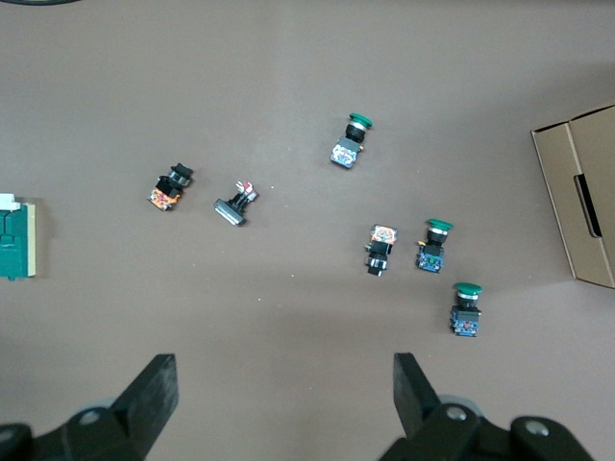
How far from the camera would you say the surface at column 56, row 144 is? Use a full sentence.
The distance between the lens and the surface at column 56, row 144 is 0.609 m.
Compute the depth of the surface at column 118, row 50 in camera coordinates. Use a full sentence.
In camera coordinates, the surface at column 118, row 50 has a depth of 0.594 m.
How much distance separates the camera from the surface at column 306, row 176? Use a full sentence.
Along the camera's viewing axis, the surface at column 306, row 176 is 0.589 m out.
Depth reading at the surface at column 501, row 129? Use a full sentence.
From the lens, the surface at column 501, row 129 is about 0.568 m away.
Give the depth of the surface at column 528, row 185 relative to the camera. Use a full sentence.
In camera coordinates, the surface at column 528, row 185 has a depth of 0.571 m.
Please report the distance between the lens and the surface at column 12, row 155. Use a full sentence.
Relative to the camera, the surface at column 12, row 155 sits at a depth of 0.613 m.
